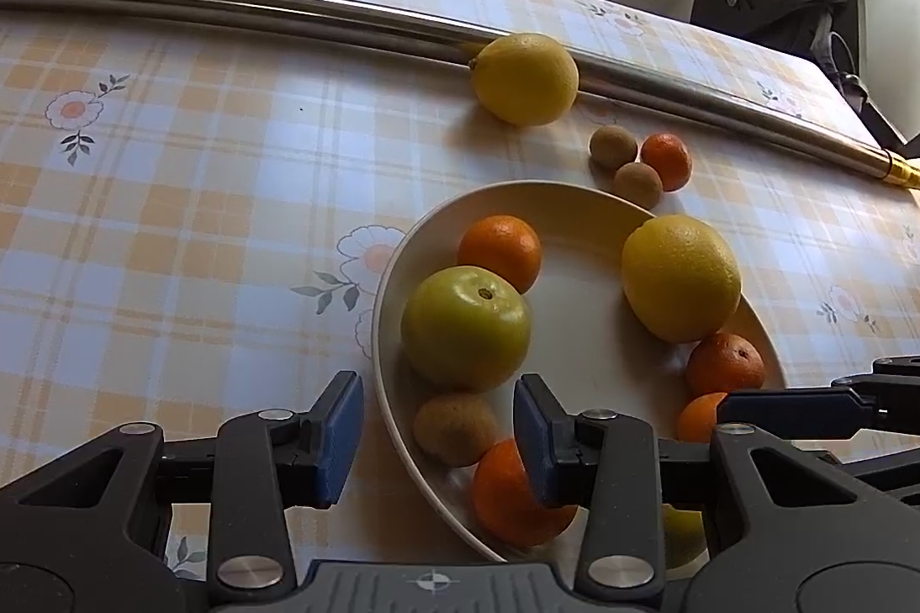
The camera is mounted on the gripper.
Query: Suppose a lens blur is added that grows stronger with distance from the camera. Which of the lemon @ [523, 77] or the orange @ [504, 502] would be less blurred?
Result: the orange
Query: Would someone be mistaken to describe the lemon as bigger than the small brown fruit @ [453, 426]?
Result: no
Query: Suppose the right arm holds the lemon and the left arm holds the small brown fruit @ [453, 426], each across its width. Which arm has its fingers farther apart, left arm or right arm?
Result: right arm
